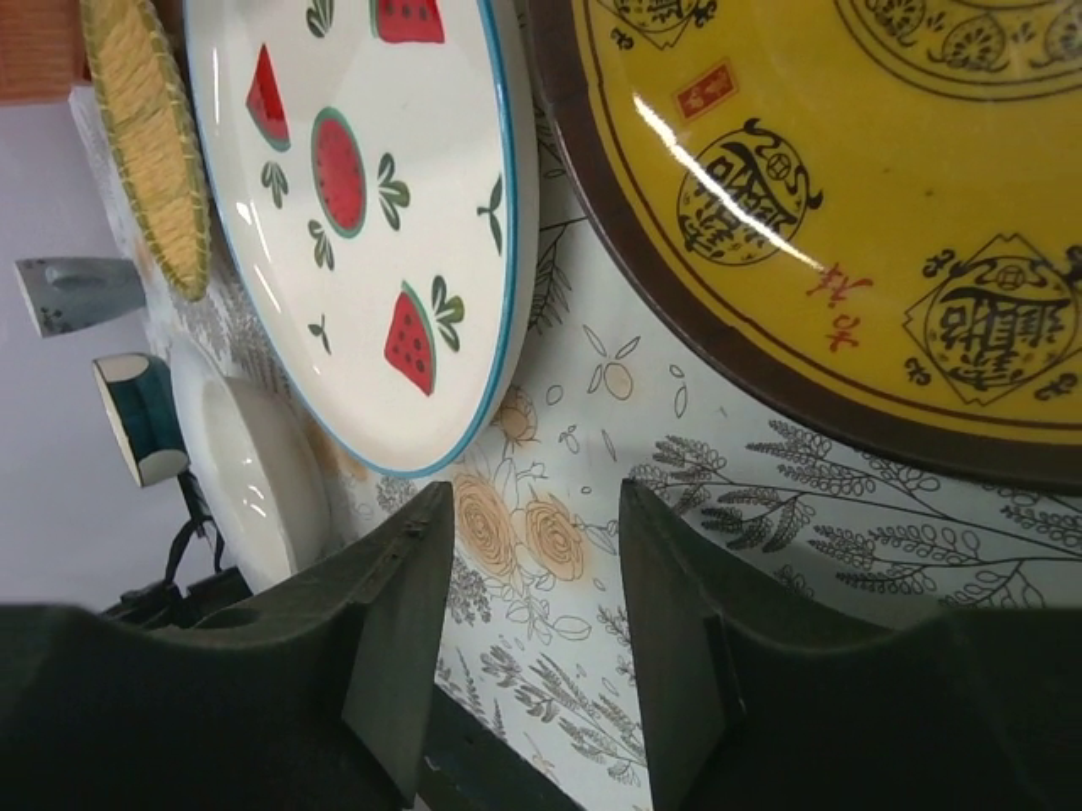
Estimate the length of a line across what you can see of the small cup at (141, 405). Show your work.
Physical span ~ 10.6 cm
Edge pixels: (126, 355), (165, 479)
Span in the image = sqrt((165 - 126)**2 + (479 - 355)**2) = 130 px
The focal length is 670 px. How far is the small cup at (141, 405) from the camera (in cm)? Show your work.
Depth = focal length * physical span / span in the image = 670 * 10.6 / 130 = 54.6 cm
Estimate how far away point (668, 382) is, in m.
0.146
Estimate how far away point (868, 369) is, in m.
0.098
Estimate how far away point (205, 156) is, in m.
0.275
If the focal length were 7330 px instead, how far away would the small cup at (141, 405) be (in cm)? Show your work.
Depth = focal length * physical span / span in the image = 7330 * 10.6 / 130 = 597.7 cm
